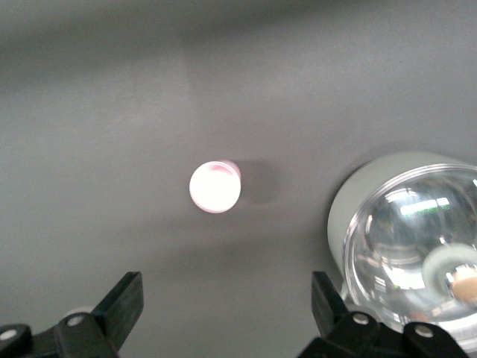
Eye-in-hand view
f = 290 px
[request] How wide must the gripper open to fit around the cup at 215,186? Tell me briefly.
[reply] The estimated width of the cup at 215,186 is 8.2 centimetres.
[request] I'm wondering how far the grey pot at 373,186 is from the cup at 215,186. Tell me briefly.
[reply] The 3D distance between the cup at 215,186 and the grey pot at 373,186 comes to 23.2 centimetres.
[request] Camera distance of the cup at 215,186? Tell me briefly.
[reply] From the viewpoint of this photo, the cup at 215,186 is 46.4 centimetres away.
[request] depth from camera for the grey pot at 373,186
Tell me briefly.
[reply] The grey pot at 373,186 lies at roughly 38.0 centimetres from the camera.
